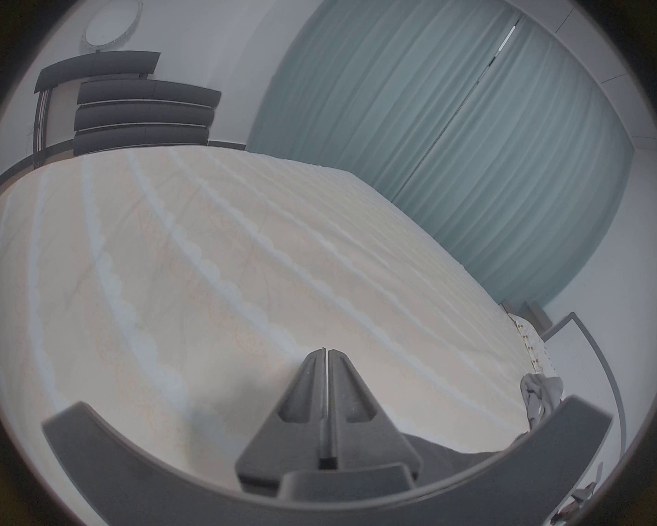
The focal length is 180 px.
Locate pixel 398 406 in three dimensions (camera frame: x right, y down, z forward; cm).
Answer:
(6.4, 13.0, 12.7)

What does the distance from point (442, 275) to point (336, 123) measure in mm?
1385

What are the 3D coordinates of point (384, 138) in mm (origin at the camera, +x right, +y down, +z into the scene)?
(412, -909, 1105)

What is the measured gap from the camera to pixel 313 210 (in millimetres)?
322

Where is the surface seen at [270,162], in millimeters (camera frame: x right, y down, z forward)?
(-155, -274, 431)

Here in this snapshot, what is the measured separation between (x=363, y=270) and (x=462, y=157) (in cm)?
131.2

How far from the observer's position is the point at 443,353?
21.3 cm

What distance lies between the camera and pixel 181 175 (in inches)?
7.79

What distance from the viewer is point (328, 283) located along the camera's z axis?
0.200 m

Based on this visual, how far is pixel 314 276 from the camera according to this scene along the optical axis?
19.8cm

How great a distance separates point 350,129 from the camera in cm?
117.9

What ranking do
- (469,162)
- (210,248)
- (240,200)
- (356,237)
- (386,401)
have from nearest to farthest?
(386,401)
(210,248)
(240,200)
(356,237)
(469,162)

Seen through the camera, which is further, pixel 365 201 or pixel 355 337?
pixel 365 201

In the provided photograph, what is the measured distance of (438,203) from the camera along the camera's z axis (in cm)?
112.0

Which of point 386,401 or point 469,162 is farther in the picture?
point 469,162

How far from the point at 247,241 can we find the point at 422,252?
540 mm

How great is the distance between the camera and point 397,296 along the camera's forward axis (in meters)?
0.259

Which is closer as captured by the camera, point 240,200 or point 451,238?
point 240,200

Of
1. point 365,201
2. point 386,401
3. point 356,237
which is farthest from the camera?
point 365,201

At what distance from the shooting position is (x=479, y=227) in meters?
1.037

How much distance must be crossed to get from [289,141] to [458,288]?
172.2cm

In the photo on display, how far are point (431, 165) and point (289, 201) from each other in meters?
1.229

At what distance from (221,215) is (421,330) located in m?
0.304
